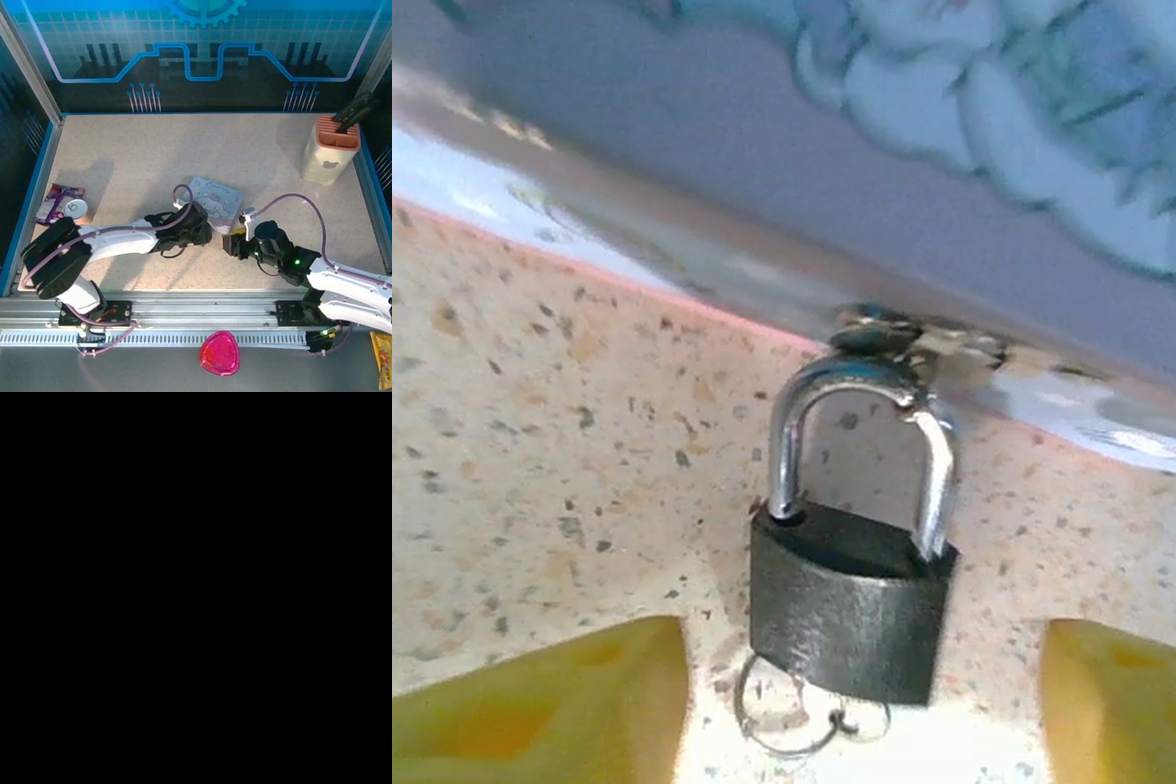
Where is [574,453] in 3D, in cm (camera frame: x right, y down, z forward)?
(-3.4, 1.0, 12.2)

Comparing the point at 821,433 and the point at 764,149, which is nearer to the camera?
the point at 764,149

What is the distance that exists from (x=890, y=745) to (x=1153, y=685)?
0.081 metres

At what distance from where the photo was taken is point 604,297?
0.405ft

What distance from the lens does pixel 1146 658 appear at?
75 mm

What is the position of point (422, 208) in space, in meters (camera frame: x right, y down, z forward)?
(-0.054, -0.028, 0.115)

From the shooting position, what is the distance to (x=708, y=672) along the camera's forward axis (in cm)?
12.8

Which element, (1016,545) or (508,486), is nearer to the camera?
(508,486)

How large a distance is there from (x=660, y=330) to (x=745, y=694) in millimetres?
65

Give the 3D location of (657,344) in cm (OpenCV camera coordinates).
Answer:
(-2.1, -0.8, 12.6)

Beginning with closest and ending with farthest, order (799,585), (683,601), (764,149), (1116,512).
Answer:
(764,149), (799,585), (683,601), (1116,512)

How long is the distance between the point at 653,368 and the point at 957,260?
0.251 feet

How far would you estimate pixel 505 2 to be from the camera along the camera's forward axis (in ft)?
0.164

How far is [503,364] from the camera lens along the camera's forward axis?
11.9 centimetres

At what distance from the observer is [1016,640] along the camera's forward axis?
145 millimetres

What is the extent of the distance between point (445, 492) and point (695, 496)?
0.126 ft

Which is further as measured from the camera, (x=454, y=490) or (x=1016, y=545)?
(x=1016, y=545)

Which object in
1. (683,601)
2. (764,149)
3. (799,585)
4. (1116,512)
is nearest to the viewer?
(764,149)

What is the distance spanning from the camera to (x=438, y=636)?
4.61 inches

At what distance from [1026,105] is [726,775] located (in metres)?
0.119

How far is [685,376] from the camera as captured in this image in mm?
127

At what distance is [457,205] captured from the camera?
10.1 cm

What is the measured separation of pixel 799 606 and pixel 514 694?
4.5 cm
